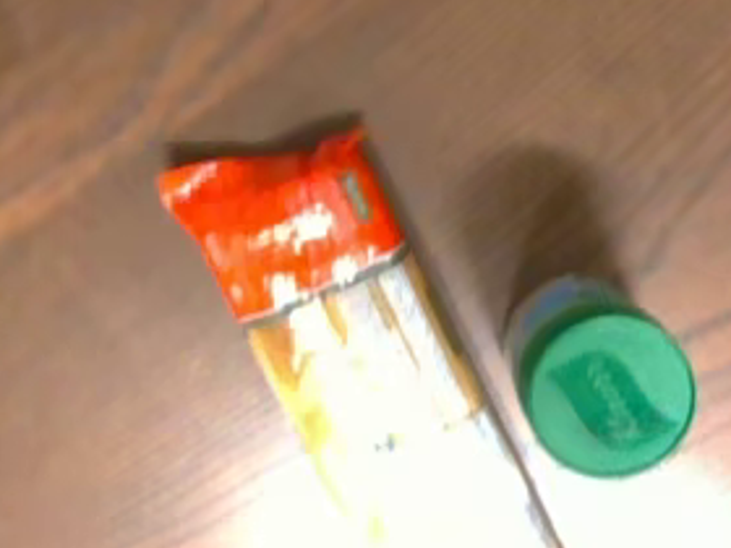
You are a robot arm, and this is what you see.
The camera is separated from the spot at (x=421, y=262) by 15.8 inches.
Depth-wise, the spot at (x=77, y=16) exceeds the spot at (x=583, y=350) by 2.8 inches.
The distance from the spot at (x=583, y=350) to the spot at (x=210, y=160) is 7.5 inches.
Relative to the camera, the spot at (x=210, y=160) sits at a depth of 15.6 inches.
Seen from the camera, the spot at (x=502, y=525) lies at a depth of 15.2 inches.
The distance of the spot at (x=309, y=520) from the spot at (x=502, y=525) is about 3.9 inches.
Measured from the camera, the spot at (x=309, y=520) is 16.9 inches away.
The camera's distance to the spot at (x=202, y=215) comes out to 14.8 inches.
